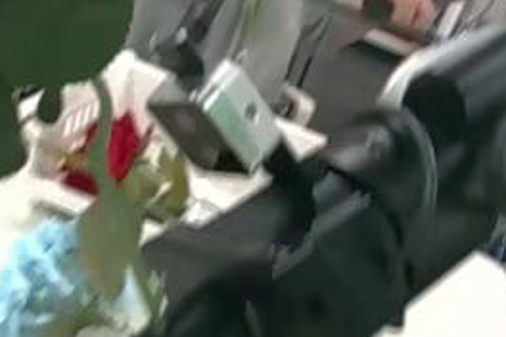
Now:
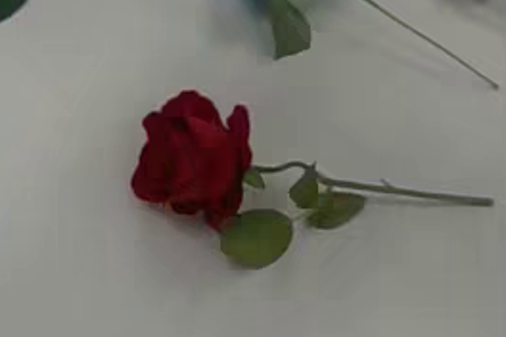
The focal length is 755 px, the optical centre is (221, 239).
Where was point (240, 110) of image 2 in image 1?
out of view
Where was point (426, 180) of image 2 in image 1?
out of view
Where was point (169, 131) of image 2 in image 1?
out of view
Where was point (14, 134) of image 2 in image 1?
out of view
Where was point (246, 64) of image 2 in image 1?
out of view
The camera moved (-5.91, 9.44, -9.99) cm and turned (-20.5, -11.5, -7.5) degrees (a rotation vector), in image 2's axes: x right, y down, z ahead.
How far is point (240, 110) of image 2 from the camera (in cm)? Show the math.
Match in image 1: out of view, so can't triangulate
Depth ≈ 49.8 cm
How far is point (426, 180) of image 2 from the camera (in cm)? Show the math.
Match in image 1: out of view, so can't triangulate
Depth ≈ 63.7 cm
